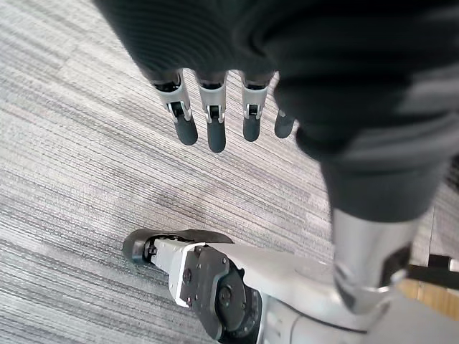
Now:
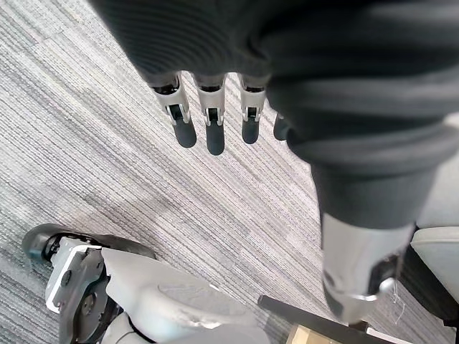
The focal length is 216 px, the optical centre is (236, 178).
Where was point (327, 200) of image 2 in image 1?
on the gripper
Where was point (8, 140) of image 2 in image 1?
[76, 168]
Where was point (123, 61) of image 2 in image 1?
hidden
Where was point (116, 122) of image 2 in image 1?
[158, 123]
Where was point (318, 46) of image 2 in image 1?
on the gripper
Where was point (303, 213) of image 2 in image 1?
hidden
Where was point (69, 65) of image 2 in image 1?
[97, 79]
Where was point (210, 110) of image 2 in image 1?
on the gripper
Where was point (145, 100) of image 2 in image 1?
hidden
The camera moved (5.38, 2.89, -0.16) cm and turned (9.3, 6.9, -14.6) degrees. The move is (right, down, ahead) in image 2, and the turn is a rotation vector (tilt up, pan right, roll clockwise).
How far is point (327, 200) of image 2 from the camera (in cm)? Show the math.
Match in image 1: it moves with the camera, so can't triangulate
Depth by eye ≈ 6.0 cm
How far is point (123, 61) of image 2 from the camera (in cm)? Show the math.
Match in image 1: hidden, so can't triangulate
Depth by eye ≈ 46.3 cm
